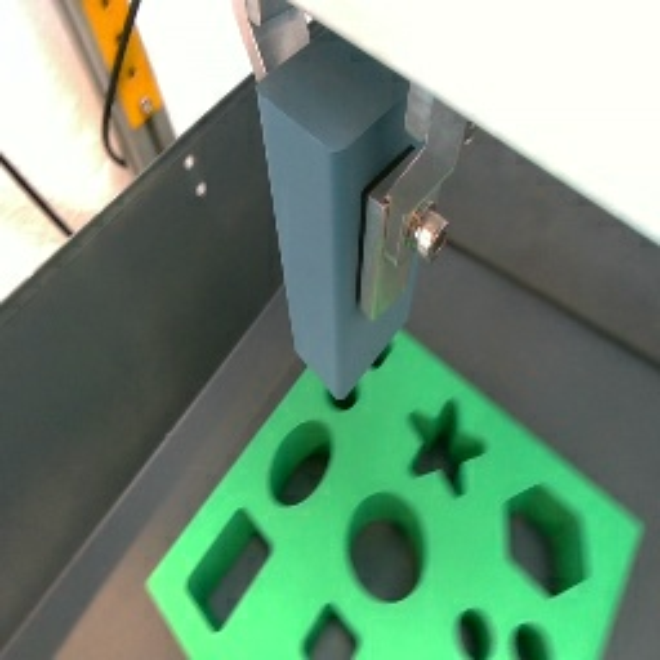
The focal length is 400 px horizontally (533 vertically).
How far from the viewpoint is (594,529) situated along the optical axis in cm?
25.6

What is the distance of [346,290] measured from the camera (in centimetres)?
13.5

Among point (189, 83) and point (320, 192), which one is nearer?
point (320, 192)

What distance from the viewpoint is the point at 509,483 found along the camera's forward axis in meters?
0.273

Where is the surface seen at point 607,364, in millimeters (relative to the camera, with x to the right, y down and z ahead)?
(258, 24, 360)

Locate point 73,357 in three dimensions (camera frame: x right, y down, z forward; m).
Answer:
(-0.182, 0.015, 0.291)

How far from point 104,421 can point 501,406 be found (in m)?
0.332

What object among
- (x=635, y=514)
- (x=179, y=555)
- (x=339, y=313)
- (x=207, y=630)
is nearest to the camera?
(x=339, y=313)

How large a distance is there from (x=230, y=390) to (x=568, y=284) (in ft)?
1.081

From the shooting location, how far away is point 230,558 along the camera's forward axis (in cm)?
30.0

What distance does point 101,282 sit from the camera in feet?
0.968

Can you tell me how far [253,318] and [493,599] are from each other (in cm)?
27.7

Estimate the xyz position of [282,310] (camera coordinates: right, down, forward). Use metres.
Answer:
(-0.042, -0.015, 0.417)

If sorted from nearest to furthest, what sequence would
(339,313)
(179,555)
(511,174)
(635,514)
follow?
(339,313), (179,555), (635,514), (511,174)

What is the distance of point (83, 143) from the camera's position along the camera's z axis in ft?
1.149

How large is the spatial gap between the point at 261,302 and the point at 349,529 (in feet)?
0.668

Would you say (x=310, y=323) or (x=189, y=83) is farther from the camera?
(x=189, y=83)

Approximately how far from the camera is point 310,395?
31.5 centimetres

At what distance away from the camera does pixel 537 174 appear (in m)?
0.384

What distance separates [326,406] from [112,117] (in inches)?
10.04

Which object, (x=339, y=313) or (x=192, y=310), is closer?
(x=339, y=313)

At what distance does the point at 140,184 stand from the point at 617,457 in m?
0.411

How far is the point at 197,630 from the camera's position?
25.0cm
